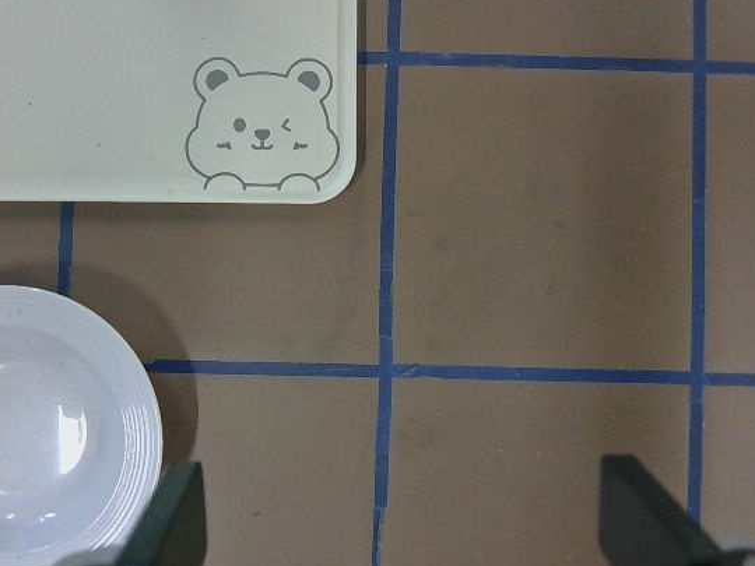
In a top-bottom mirrored copy of this photo, which side shows the white round plate located at (31, 440), left or right?

left

To drag the tray located at (99, 51) toward the centre of the photo, which way should it be pulled, right or left?

right

